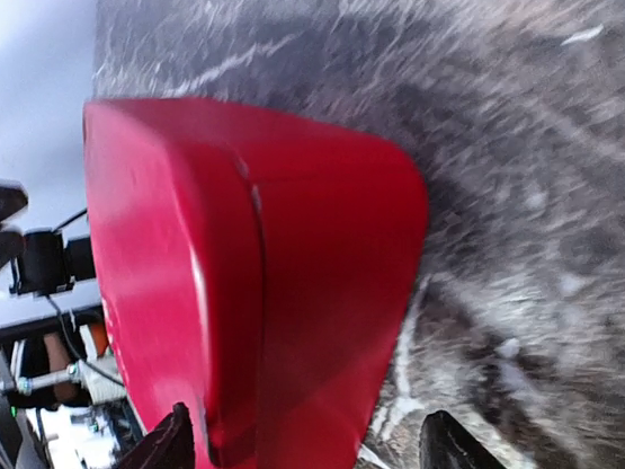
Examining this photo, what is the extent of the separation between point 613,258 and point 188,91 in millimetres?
223

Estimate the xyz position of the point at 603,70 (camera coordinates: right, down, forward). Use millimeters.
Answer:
(60, -34, 60)

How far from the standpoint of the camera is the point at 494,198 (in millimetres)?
87

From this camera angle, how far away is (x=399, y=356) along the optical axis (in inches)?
4.71

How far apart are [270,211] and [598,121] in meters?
0.071

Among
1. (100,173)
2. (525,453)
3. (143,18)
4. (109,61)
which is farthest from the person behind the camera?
(109,61)

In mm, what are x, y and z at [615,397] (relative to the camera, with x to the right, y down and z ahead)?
(71, 38, 66)

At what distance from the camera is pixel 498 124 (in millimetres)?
82

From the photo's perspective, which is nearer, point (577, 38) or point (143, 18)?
point (577, 38)

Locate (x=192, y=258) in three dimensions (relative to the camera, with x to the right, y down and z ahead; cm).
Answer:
(-2.1, 0.4, 6.5)

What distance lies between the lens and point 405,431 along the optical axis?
122mm

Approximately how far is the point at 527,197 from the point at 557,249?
0.046ft

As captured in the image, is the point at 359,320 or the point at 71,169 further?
the point at 71,169

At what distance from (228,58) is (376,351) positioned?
148mm

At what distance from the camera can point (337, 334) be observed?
0.303 feet

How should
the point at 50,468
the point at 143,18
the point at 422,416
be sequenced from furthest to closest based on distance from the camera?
the point at 50,468 > the point at 143,18 > the point at 422,416

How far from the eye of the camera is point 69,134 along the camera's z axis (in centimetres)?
55.0

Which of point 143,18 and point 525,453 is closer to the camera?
point 525,453

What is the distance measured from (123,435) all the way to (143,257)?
3.749m

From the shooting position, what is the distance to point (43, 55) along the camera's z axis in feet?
1.534

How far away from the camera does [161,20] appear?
0.239 meters

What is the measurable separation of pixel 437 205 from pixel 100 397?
0.868m

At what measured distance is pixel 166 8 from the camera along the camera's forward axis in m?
0.230
